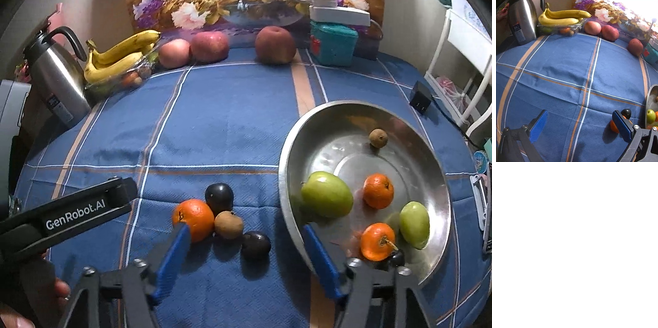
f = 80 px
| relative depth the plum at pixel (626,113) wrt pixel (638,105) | -24 mm. |
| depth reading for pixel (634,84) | 189 mm. |
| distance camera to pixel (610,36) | 253 mm. |
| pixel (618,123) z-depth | 78 mm. |
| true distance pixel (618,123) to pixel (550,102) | 137 mm. |
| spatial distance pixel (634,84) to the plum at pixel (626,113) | 108 mm. |
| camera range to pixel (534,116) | 138 mm. |
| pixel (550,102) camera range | 155 mm. |
